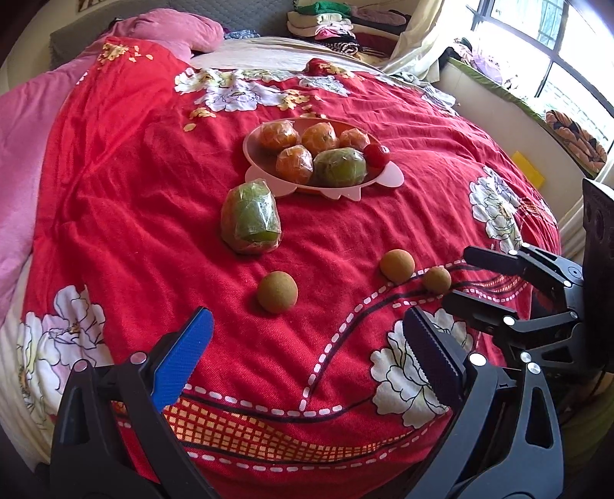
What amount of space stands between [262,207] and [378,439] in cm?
17.0

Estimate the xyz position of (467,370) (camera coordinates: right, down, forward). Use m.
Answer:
(0.056, 0.043, 0.059)

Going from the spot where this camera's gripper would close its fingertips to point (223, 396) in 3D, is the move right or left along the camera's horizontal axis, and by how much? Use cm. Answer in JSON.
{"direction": "left", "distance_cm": 4.5}

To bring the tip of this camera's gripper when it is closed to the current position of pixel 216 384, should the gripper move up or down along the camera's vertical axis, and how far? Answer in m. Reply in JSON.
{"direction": "down", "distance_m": 0.041}

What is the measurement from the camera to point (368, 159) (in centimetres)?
22.0

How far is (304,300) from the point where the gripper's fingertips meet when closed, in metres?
0.025

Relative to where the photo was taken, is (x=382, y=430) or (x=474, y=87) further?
(x=474, y=87)

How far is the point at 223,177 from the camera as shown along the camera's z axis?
0.647 feet

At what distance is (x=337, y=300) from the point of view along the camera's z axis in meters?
0.157

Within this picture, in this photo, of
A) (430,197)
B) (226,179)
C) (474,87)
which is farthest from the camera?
(474,87)

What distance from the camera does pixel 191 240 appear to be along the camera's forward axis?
0.522 ft

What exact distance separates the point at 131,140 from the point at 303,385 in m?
0.331

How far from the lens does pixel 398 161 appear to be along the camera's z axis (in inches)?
10.08

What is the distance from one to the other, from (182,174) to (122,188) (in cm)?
7.6

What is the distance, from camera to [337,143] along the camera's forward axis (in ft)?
0.762

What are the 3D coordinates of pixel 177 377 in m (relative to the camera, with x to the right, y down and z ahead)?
(-0.049, 0.050, 0.070)

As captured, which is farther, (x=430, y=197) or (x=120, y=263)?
(x=430, y=197)

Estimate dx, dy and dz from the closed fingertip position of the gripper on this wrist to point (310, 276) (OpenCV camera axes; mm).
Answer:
(3, -14, 34)

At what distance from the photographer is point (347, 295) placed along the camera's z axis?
0.160 metres

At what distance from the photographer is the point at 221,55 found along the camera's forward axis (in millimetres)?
652

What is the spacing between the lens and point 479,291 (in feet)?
0.569

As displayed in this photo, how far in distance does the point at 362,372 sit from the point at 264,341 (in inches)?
2.47

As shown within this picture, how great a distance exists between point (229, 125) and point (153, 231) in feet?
0.541

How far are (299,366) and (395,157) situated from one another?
9.86 inches

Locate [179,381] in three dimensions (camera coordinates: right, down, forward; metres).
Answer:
(-0.049, 0.052, 0.070)

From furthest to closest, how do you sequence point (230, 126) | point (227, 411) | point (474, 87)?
point (474, 87), point (230, 126), point (227, 411)

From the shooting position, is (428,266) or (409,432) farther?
(428,266)
